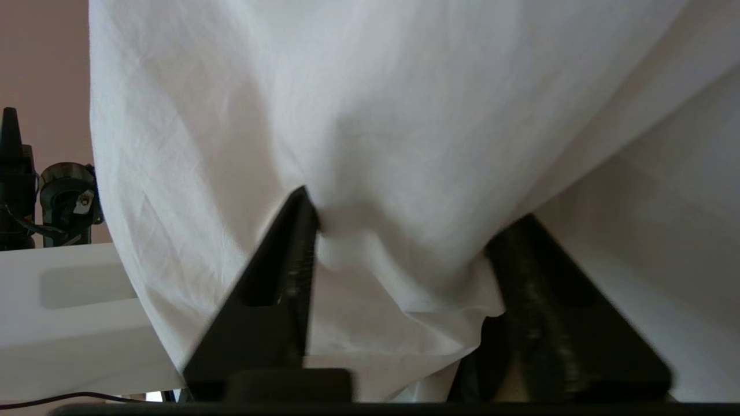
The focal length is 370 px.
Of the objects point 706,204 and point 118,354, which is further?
point 118,354

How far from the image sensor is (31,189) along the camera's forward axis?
550mm

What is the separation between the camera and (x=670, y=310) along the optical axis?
0.116 meters

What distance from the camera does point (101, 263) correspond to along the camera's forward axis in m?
0.408

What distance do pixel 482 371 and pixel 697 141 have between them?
0.496 metres

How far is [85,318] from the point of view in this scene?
34.3 centimetres

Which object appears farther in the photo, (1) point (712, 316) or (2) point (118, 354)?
(2) point (118, 354)

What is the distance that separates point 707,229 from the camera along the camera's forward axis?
105 mm

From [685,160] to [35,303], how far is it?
471 millimetres

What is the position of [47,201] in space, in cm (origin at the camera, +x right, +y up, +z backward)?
(-49.1, 1.0, -55.9)

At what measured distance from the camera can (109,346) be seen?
0.348m

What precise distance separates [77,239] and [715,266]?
755 mm

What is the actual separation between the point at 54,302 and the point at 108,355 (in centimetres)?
7.1

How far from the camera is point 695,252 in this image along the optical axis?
108 mm

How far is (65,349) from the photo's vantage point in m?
0.327

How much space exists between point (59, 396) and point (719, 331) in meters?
0.457

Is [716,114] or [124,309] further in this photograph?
[124,309]

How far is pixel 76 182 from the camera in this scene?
0.586 meters

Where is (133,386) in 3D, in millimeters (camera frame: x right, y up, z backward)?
(-244, -182, -377)

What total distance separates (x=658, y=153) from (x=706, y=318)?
0.051 metres

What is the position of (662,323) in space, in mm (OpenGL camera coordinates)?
(94, -37, -119)
